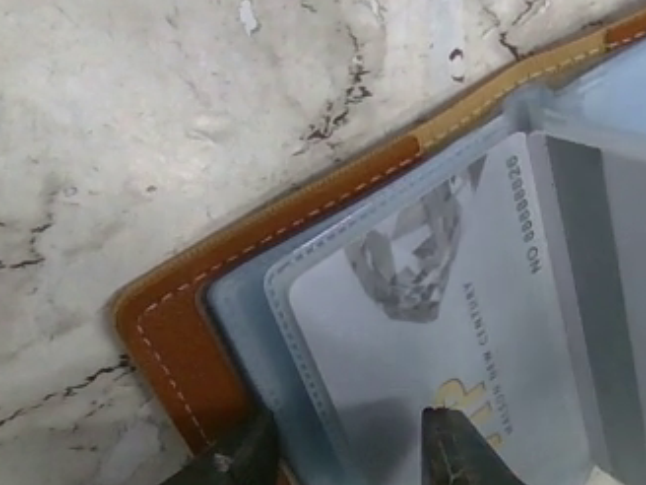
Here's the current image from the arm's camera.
> Let me check the distance from pixel column 174, row 294 to the pale credit card near column 414, row 310. Give it in cm. Return JSON.
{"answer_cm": 4.1}
> Give the depth of the pale credit card near column 414, row 310 relative to the camera. Give it in cm. Return JSON.
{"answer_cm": 14.6}
> So is pixel column 50, row 198 further from the camera than 29 centimeters, would you say? Return JSON.
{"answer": false}
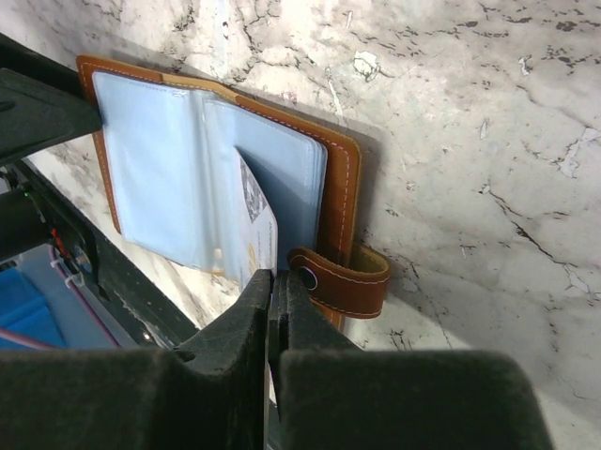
> Let me check the distance from pixel column 438, row 123 to the white credit card near column 257, row 228. Give it in cm. Return JSON.
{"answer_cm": 7.7}
> Give the depth of pixel column 430, row 205 relative to the camera. Give it in cm. Return JSON.
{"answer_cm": 12.3}
> So is the white credit card near column 257, row 228 further from the camera than 12 centimeters, would you say? Return JSON.
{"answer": true}
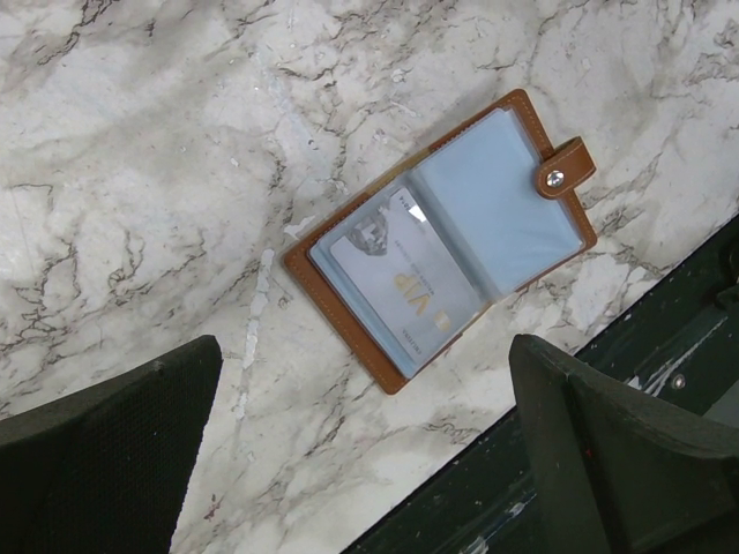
> Let me check the distance from pixel column 494, row 191 to the card near column 403, row 289. Give it in cm. Return JSON.
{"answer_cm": 7.3}
> Give the depth of the card near column 403, row 289 relative to the camera. Give it in cm. Return JSON.
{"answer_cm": 27.4}
> So is pixel column 131, row 446 further from the camera than 20 centimeters, would you say? Return JSON.
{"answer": false}
